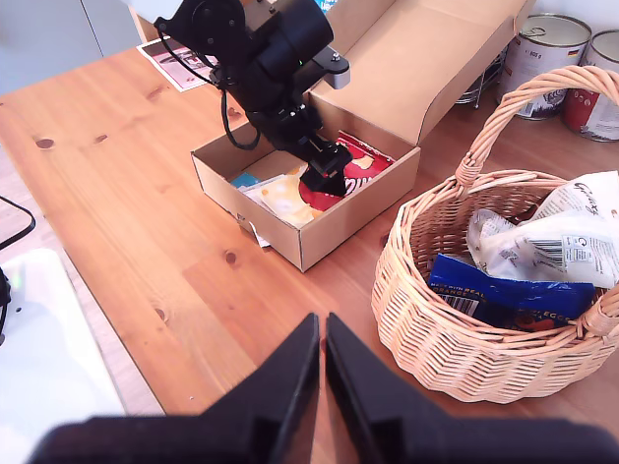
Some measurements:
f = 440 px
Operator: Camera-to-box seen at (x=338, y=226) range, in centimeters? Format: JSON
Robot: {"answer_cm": 48.9}
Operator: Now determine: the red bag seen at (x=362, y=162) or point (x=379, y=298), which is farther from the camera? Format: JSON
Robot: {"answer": "red bag seen at (x=362, y=162)"}
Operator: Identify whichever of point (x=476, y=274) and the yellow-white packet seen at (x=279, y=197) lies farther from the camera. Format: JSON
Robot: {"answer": "yellow-white packet seen at (x=279, y=197)"}
